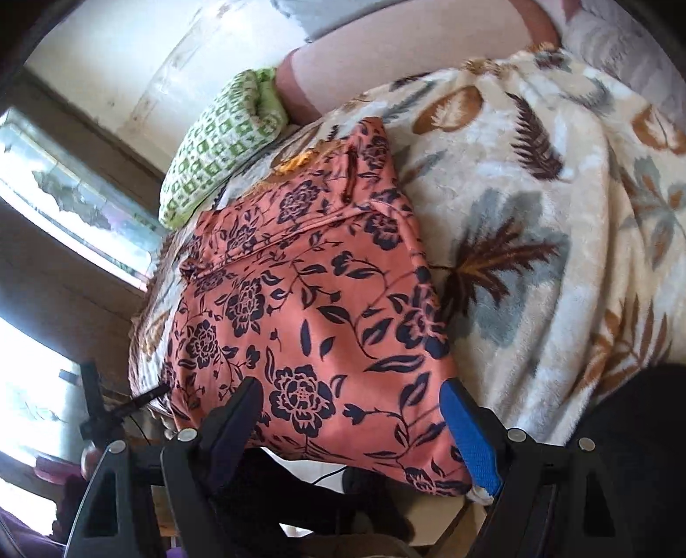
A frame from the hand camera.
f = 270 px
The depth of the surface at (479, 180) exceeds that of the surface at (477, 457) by 16.8 centimetres.
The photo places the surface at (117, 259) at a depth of 89.7 centimetres.
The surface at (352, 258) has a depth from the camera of 25.4 centimetres.
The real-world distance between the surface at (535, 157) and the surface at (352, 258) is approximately 22.5 centimetres.
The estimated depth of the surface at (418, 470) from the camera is 16.7 centimetres.
